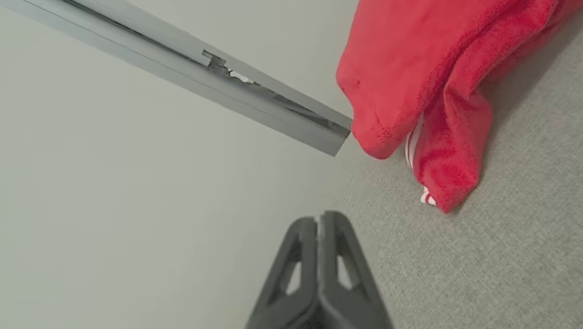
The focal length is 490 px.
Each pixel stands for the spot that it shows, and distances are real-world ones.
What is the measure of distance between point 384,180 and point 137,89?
0.47m

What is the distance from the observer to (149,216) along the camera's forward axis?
2.606ft

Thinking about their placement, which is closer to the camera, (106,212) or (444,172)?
(444,172)

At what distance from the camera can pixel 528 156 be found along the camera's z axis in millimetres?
221

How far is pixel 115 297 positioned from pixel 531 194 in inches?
31.93

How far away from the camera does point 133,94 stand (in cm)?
69.4

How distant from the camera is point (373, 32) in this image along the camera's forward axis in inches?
11.22

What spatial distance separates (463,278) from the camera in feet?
0.75

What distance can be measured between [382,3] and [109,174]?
23.20 inches

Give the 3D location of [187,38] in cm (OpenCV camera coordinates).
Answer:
(-14.6, -17.4, 67.1)

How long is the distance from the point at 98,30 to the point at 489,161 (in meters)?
0.57

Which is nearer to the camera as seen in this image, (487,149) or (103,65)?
(487,149)

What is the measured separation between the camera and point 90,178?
0.75m

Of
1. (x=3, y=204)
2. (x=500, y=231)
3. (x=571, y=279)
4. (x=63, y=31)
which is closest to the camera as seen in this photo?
(x=571, y=279)

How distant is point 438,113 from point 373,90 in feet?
0.14

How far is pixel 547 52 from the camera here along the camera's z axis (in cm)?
23.7

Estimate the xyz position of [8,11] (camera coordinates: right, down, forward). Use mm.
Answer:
(-367, -198, 624)

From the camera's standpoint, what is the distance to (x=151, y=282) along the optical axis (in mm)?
861

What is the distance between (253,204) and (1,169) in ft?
1.24

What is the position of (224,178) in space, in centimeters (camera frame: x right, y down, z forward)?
(-10.7, 2.3, 77.1)

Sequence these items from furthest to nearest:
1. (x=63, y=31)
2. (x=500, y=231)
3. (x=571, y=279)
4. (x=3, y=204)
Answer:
(x=3, y=204) > (x=63, y=31) > (x=500, y=231) > (x=571, y=279)

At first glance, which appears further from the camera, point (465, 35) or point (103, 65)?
point (103, 65)

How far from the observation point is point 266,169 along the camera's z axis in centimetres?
76.9
